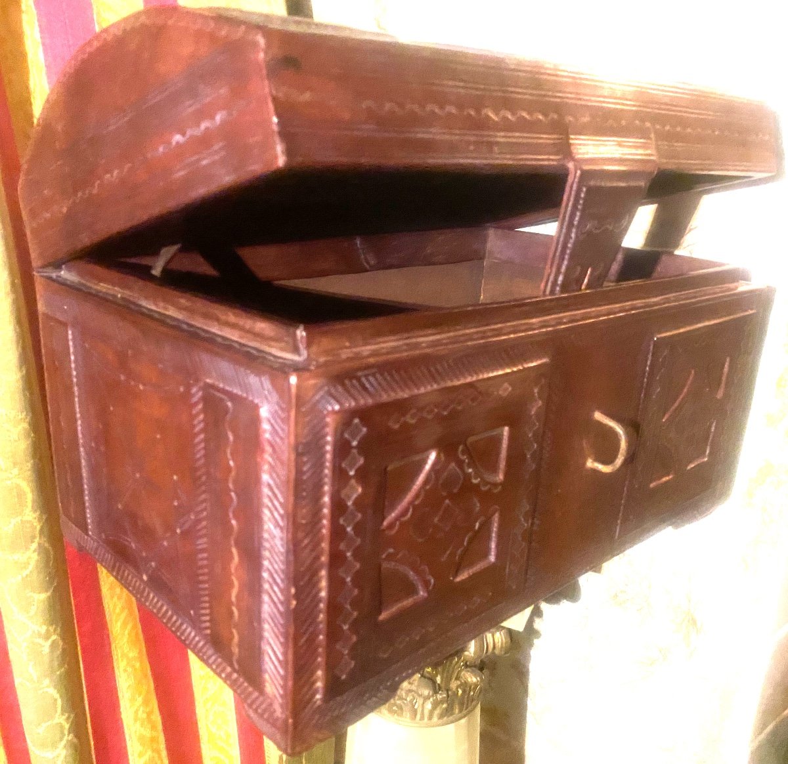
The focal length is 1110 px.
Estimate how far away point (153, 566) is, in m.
0.622
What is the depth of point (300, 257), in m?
0.792
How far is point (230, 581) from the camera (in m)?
0.563
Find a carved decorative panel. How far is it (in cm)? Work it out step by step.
Location: (180, 489)
Edges: (94, 314), (284, 710)
Span in pixels = √((284 - 94)² + (710 - 314)²) = 439 px
Real span ≈ 23.1 cm
Distance = focal length × real span / span in pixels = 1110 × 23.1 / 439 = 58.4 cm
